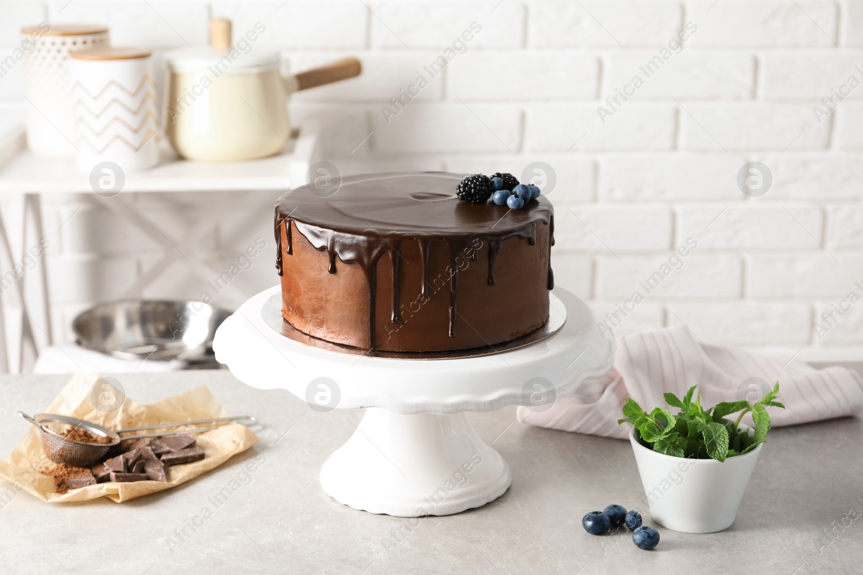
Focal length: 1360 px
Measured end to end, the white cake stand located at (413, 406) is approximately 30.1 centimeters.
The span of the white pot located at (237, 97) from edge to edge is 15.8 centimeters.
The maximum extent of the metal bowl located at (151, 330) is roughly 17.2 centimeters.
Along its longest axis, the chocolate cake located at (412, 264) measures 20.6 centimeters.
